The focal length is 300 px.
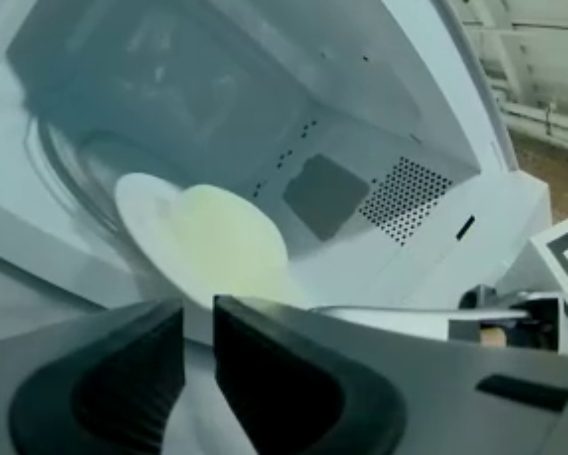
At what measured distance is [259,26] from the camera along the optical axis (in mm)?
274

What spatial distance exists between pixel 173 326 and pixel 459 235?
230 millimetres

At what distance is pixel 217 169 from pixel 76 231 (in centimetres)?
27.7

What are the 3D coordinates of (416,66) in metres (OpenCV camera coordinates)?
(0.077, -0.083, 0.151)

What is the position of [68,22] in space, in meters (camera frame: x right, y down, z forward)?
(-0.183, -0.176, 0.176)

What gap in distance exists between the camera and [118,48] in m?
0.252

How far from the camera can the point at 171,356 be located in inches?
3.73

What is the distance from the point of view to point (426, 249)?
233mm

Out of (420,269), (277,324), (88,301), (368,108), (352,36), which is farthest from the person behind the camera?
(368,108)

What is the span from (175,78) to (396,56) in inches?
9.87

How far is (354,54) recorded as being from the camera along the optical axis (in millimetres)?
224

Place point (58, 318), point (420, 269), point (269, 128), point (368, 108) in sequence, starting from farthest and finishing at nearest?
1. point (269, 128)
2. point (368, 108)
3. point (420, 269)
4. point (58, 318)

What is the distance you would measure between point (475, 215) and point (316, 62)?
203 millimetres

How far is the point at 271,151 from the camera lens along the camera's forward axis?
407 mm

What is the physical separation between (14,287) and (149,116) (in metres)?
0.255

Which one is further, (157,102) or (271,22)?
(157,102)

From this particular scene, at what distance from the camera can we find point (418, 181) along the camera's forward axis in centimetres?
25.4

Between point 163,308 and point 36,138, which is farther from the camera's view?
point 36,138

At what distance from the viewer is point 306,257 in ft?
0.996

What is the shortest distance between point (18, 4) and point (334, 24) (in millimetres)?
202

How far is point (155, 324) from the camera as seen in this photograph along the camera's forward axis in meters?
0.083

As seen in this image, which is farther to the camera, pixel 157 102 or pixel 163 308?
pixel 157 102

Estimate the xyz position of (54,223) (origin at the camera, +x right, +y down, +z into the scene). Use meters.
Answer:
(-0.103, 0.003, 0.113)
